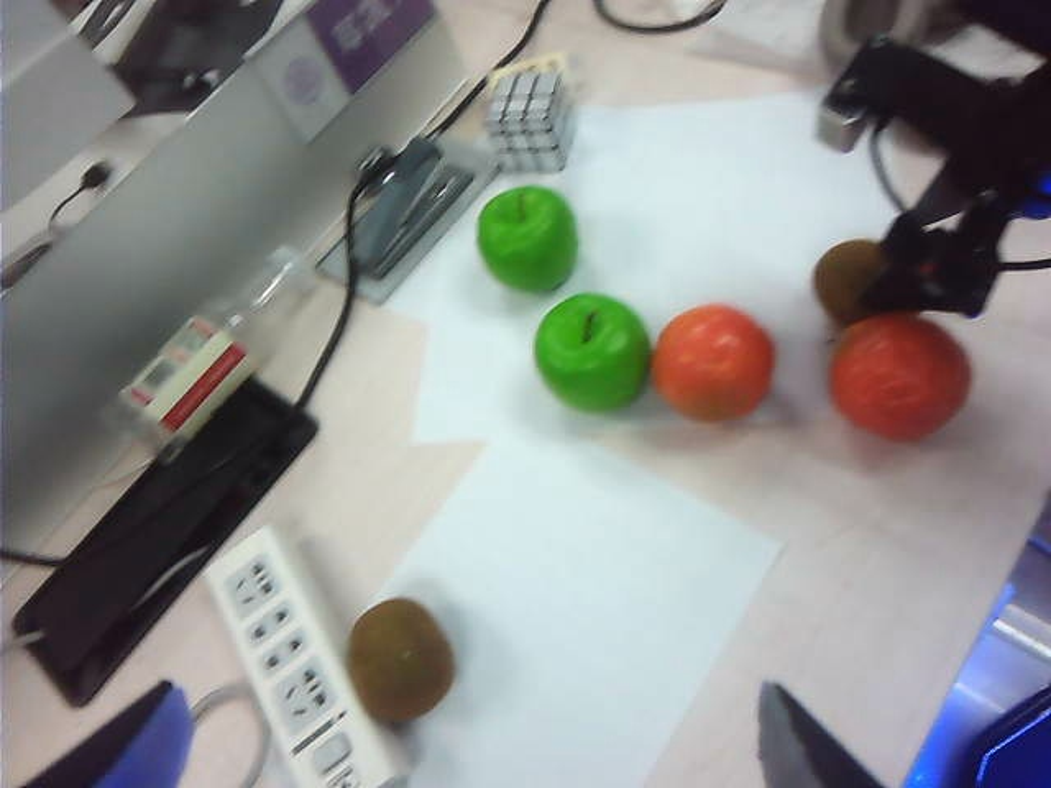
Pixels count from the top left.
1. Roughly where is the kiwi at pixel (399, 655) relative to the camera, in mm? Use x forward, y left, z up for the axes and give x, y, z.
(433, 81, -151)
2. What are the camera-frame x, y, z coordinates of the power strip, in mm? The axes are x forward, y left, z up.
(487, 172, -142)
